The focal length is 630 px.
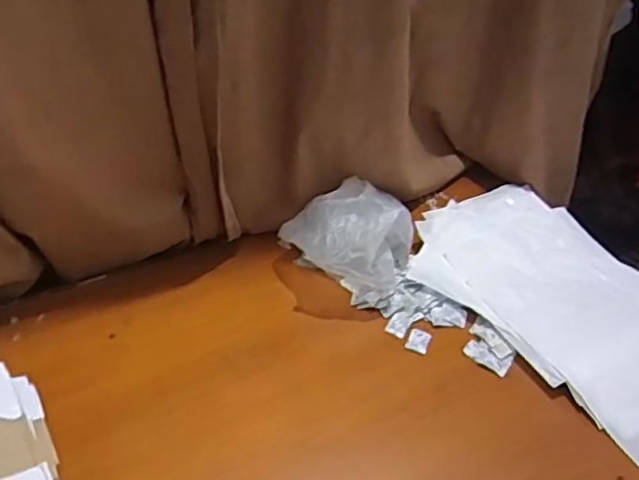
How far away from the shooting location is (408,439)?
76.1 centimetres

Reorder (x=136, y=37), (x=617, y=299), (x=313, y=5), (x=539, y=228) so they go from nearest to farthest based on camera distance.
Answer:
(x=136, y=37) → (x=313, y=5) → (x=617, y=299) → (x=539, y=228)

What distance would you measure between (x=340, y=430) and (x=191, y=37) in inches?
19.65

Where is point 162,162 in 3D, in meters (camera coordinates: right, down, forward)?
(-0.206, -0.102, 0.836)

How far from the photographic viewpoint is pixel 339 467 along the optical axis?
740mm

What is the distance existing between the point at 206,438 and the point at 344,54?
515mm

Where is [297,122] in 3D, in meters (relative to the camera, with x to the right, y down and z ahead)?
(-0.031, -0.165, 0.885)

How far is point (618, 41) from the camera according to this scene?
5.988 ft

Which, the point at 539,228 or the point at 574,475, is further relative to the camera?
the point at 539,228

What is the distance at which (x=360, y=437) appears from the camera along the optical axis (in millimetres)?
766

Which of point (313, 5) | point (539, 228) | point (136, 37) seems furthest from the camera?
point (539, 228)

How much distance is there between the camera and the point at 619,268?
36.75 inches

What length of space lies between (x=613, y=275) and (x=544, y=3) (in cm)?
41.2

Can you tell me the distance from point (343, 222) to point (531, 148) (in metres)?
0.381

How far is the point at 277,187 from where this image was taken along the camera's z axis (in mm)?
961

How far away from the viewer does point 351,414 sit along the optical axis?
79.2 centimetres

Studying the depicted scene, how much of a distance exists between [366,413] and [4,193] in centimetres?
51.2

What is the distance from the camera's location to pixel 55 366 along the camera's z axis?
0.825 m

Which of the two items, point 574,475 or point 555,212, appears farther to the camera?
point 555,212

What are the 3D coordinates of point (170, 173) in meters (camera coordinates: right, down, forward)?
(-0.201, -0.090, 0.862)

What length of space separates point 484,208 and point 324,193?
28.8cm

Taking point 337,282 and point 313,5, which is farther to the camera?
point 337,282

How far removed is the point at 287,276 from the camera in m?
0.966
